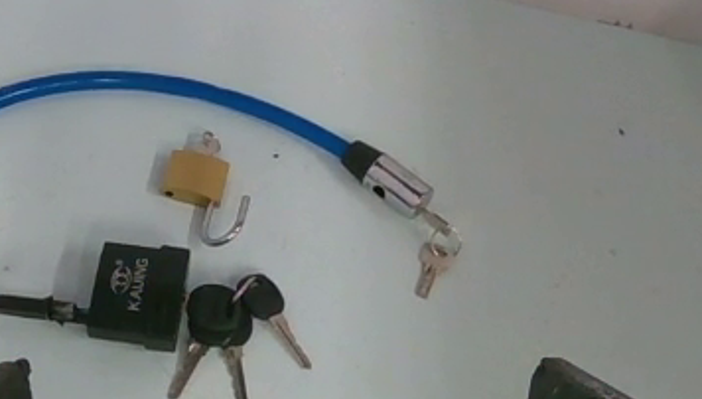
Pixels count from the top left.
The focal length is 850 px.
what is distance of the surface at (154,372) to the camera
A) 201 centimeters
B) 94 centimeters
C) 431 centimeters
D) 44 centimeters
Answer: D
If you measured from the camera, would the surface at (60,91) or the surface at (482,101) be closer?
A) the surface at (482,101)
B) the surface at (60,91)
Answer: B
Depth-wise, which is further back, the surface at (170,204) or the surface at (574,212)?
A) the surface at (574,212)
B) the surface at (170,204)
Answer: A
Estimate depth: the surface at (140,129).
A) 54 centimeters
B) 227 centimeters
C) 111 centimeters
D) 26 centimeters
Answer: A
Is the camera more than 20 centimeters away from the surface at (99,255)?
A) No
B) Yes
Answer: B
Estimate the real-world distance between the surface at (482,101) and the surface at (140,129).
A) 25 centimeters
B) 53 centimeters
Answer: A
